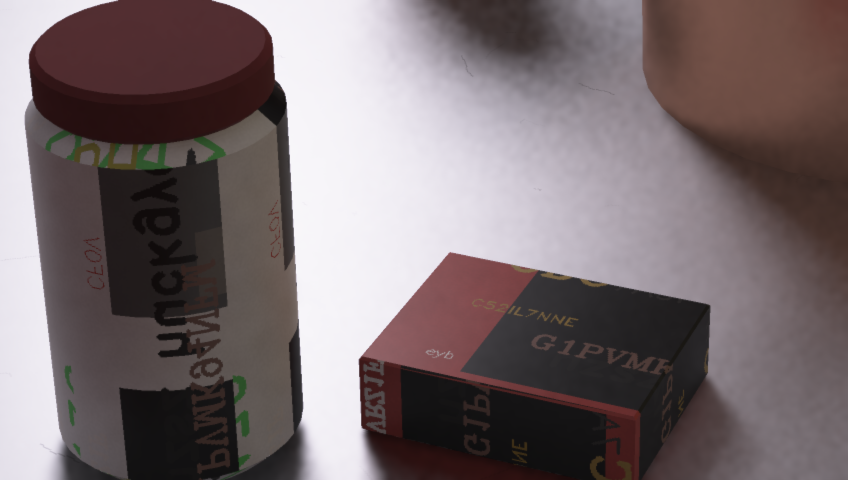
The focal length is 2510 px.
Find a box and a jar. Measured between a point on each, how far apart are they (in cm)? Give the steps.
Box: pixel (536, 369), depth ≈ 73.5 cm
Jar: pixel (166, 238), depth ≈ 68.4 cm
Difference in the image plane ≈ 11.0 cm
Depth difference = 73.5 - 68.4 = 5.1 cm
Straight-line distance = √(difference in the image plane² + depth difference²) = √(11.0² + 5.1²) = 12.1 cm
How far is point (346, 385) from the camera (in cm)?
77.7
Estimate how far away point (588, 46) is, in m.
0.984
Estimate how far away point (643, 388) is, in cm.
72.5
